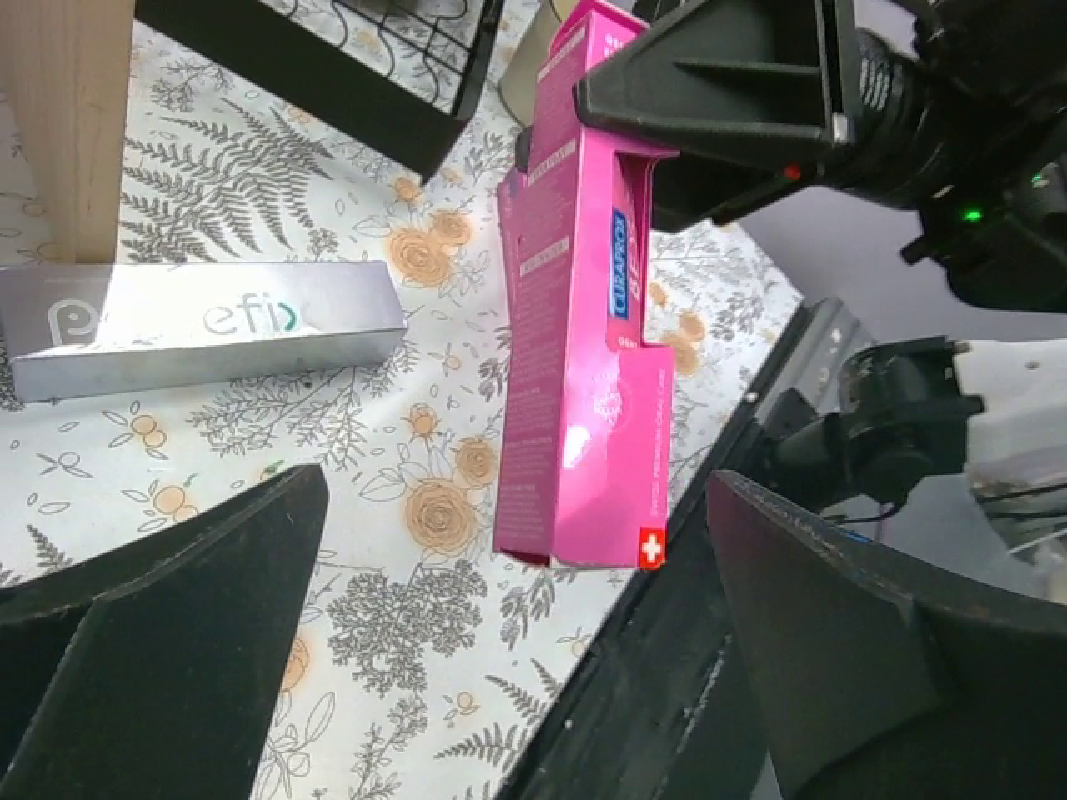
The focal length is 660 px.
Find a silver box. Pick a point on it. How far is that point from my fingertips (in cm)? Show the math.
Where the fingertips would meet: at (514, 485), depth ≈ 14.9 cm
Silver box: at (105, 329), depth ≈ 26.1 cm
Ahead = object depth - fingertip depth = 26.1 - 14.9 = 11.2 cm
Right of the fingertips ≈ -16.6 cm
Down from the fingertips ≈ -4.9 cm
Straight-line distance = √(ahead² + right² + down²) = √(11.2² + (-16.6)² + (-4.9)²) = 20.6 cm
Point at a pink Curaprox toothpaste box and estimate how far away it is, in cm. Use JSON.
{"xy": [584, 500], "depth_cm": 16.6}
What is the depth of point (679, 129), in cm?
18.8
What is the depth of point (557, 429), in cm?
16.7
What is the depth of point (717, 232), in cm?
64.1
